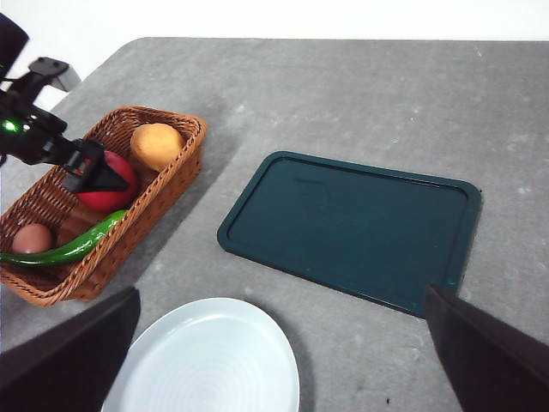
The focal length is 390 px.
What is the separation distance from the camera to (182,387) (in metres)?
0.362

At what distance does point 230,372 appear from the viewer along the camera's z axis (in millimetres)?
359

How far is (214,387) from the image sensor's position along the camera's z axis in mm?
355

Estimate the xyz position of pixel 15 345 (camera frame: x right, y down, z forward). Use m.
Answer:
(-0.308, 0.163, 0.448)

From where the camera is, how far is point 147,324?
422 mm

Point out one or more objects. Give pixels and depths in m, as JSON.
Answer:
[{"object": "basket", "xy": [53, 199], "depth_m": 0.537}, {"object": "plate", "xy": [207, 361], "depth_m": 0.371}, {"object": "tomato", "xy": [104, 202], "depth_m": 0.493}, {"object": "green pepper", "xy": [73, 245], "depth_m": 0.469}]

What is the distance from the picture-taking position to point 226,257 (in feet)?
1.480

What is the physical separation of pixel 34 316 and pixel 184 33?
2.139 ft

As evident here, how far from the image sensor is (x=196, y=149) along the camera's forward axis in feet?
1.651

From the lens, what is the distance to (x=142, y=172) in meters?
0.574

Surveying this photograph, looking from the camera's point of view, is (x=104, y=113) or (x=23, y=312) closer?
(x=23, y=312)

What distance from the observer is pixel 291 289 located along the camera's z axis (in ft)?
1.327

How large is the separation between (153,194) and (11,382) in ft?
1.321

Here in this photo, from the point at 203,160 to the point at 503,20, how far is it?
478 mm

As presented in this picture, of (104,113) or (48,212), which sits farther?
(104,113)

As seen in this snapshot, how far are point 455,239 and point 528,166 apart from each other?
129mm

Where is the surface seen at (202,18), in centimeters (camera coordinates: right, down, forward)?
(-16.5, -38.7, 80.6)
